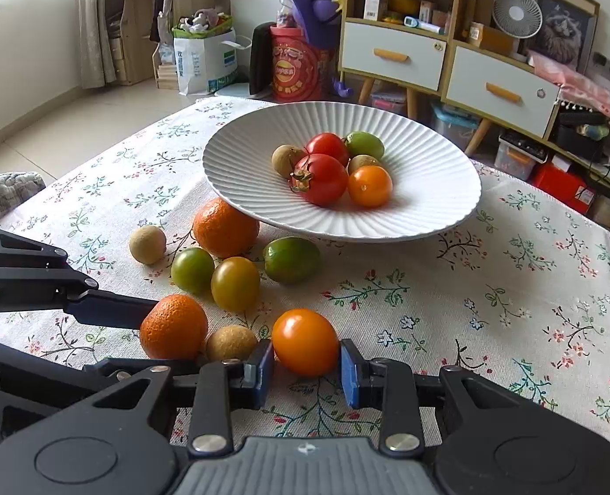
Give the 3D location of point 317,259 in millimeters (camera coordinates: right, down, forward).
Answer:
(7, 7, 193)

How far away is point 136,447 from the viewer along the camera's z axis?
0.153ft

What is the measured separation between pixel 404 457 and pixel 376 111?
0.315 meters

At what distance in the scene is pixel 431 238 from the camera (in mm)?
225

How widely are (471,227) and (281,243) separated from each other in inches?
6.22

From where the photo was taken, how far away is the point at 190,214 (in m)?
0.244

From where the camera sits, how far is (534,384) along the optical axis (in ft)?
0.476

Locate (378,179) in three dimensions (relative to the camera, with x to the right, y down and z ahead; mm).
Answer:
(51, -48, 220)

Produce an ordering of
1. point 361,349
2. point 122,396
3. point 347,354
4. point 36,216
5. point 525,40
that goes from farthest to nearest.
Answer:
point 525,40
point 36,216
point 361,349
point 347,354
point 122,396

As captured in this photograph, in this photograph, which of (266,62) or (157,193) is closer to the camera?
(157,193)

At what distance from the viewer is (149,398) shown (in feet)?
0.216

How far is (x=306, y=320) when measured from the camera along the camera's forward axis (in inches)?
5.25

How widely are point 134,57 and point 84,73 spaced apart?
36.7cm

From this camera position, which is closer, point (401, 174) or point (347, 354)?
point (347, 354)

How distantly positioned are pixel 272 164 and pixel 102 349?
0.175 metres

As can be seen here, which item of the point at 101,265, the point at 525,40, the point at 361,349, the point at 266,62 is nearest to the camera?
the point at 361,349

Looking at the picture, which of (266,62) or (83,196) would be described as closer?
(83,196)

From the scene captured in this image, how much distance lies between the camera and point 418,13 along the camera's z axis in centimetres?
90.6

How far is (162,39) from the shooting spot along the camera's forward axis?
1312mm

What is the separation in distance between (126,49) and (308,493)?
229.2 cm

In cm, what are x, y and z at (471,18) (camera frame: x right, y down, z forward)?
(54.6, -77.5, 77.8)

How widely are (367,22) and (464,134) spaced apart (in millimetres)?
519

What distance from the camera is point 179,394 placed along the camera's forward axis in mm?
81
